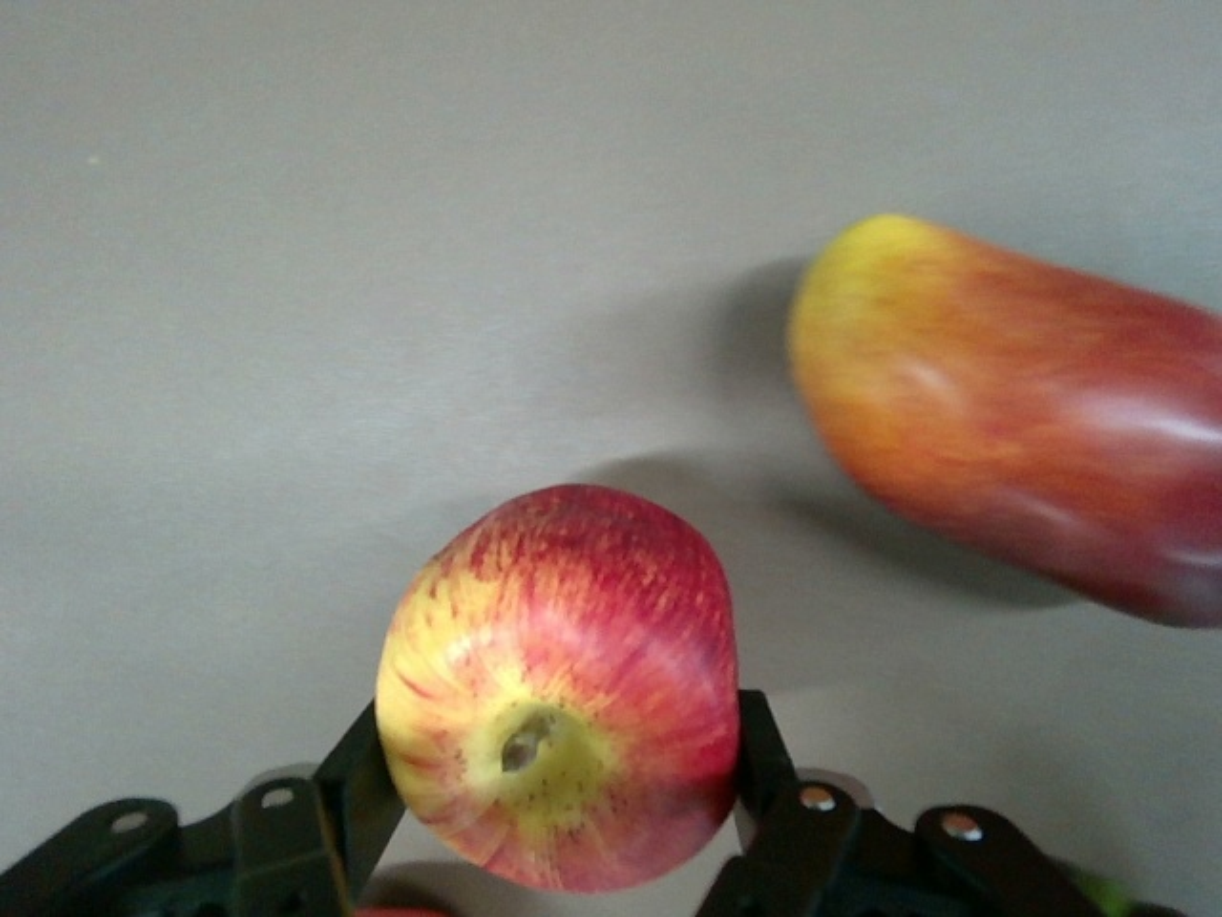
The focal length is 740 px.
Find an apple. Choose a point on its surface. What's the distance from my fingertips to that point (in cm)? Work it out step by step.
Where the fingertips would meet: pixel (570, 746), depth ~ 16.4 cm
Apple: pixel (560, 711), depth ~ 12.0 cm
Forward = object depth - fingertip depth = 12.0 - 16.4 = -4.4 cm
Right of the fingertips ~ 0.1 cm
Down from the fingertips ~ -2.2 cm
Distance = sqrt(forward**2 + right**2 + down**2) = sqrt((-4.4)**2 + 0.1**2 + (-2.2)**2) = 4.9 cm
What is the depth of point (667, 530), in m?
0.140
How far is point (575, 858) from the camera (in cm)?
12.5
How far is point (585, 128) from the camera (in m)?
0.196
